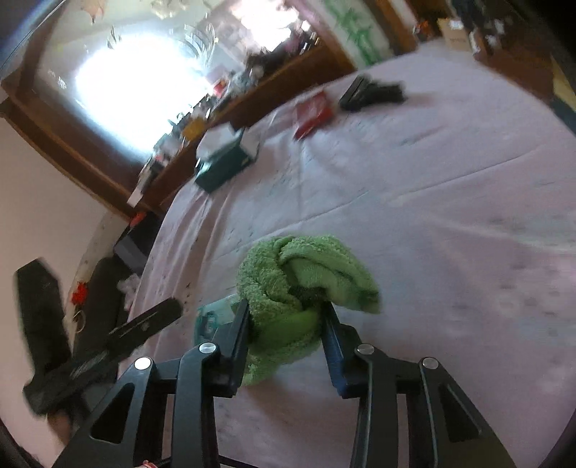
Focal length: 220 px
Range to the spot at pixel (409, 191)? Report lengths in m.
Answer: 0.169
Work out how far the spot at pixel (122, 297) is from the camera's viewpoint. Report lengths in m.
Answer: 1.030
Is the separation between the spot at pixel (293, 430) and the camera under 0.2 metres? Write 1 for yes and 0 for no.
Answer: 1
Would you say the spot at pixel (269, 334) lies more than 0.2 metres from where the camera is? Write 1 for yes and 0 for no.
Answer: 0
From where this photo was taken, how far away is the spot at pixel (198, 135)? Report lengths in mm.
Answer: 703
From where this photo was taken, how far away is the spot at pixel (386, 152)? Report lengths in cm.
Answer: 20.9
